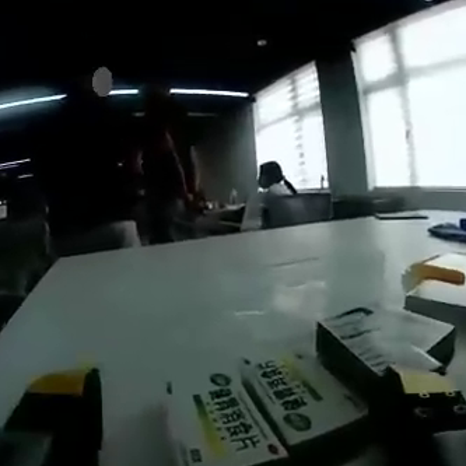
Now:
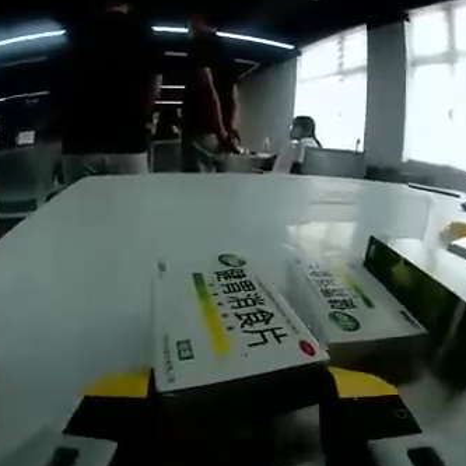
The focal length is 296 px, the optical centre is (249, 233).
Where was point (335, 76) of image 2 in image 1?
[291, 117]
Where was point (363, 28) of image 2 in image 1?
[312, 65]
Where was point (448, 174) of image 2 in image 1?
[415, 193]
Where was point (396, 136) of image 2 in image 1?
[359, 167]
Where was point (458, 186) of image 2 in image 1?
[427, 205]
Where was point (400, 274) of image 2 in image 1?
[341, 360]
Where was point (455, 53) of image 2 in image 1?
[404, 74]
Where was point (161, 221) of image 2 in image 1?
[138, 312]
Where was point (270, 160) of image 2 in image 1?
[239, 211]
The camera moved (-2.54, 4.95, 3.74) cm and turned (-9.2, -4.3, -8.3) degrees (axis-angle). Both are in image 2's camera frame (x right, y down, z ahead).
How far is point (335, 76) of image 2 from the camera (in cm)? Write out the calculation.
Same point in image 1: (291, 117)
Lens distortion: too large to triangulate
Depth by eye ~ 387.0 cm
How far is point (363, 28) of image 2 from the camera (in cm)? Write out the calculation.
Same point in image 1: (312, 65)
Lens distortion: too large to triangulate
Depth by eye ~ 311.7 cm
